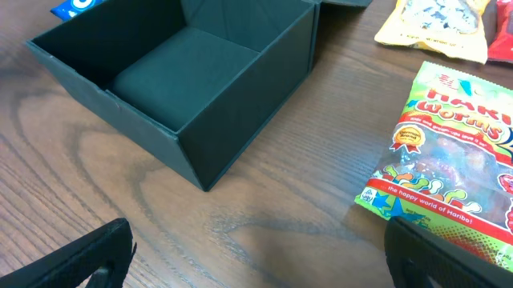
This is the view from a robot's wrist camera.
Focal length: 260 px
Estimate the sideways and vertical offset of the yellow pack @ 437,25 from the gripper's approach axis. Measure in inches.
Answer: 8.0 in to the right, 2.8 in up
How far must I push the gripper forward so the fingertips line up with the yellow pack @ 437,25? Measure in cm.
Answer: 24.7 cm
